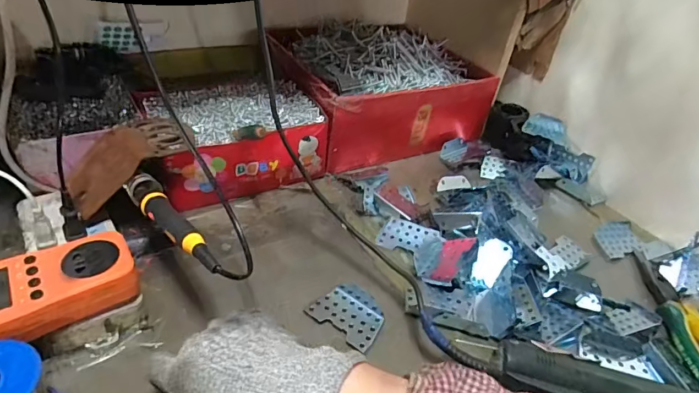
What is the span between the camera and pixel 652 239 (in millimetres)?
576

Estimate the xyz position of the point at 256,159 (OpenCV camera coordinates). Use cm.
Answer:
(-11.1, -4.4, 52.0)

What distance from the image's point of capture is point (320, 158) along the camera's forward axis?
0.578 m

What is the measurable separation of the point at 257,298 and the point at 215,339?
138 millimetres

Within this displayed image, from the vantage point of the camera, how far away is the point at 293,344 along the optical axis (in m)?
0.286

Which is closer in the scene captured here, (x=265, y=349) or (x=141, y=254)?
(x=265, y=349)

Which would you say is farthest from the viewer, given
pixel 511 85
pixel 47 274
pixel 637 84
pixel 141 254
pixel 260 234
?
pixel 511 85

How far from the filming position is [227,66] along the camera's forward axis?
0.702 m

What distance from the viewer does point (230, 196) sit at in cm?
53.0

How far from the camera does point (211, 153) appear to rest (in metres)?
0.486

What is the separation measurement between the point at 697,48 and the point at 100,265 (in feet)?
2.196

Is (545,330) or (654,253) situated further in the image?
(654,253)

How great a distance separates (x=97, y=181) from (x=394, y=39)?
19.12 inches

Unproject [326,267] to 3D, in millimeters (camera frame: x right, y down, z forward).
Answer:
(-25, 77, 473)

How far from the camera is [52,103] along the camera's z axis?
1.691 ft

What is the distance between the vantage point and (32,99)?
1.683 ft

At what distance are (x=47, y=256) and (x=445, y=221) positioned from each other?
1.327 ft

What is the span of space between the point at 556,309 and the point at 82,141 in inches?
20.96

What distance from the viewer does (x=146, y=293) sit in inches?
16.39

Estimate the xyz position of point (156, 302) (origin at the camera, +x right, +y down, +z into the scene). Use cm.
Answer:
(-18.1, 9.9, 41.1)

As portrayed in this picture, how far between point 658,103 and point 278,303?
53.4 cm

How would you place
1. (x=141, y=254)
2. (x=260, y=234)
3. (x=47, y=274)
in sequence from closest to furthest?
(x=47, y=274) → (x=141, y=254) → (x=260, y=234)

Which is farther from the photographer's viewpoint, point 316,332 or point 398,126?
point 398,126
